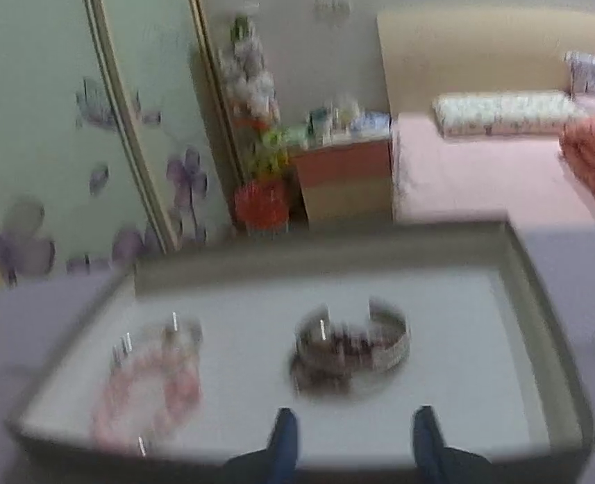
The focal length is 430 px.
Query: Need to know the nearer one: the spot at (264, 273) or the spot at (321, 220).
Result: The spot at (264, 273).
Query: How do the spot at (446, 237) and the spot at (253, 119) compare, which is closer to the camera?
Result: The spot at (446, 237).
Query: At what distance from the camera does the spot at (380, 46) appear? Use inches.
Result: 76.2 inches.
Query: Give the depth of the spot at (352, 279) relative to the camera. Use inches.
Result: 12.6 inches.
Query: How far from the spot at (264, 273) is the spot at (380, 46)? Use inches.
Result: 75.7 inches.
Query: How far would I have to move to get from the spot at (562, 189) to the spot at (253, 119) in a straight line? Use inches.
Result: 58.7 inches.
